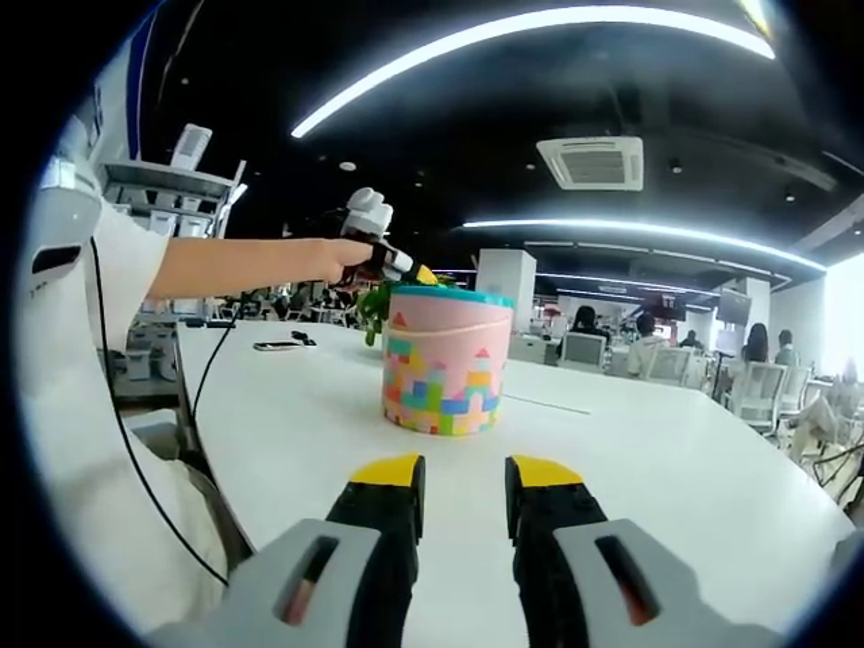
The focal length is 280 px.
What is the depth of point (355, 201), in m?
0.384
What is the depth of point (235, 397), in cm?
35.9
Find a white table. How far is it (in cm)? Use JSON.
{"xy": [635, 459], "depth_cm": 31.0}
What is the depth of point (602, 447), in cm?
36.0
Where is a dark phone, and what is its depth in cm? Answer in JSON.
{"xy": [277, 346], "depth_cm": 80.6}
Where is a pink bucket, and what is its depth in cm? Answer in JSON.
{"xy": [443, 374], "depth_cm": 37.6}
